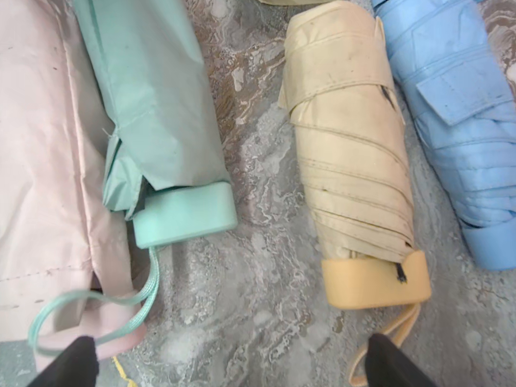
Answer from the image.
1. In a 1x2 grid whose cells are indexed by decreasing x, which cell contains the umbrella handle located at <146, 294>, column 0 or column 1?
column 1
2. Which side of the photo is the umbrella handle located at <146, 294> not on, right or left?
right
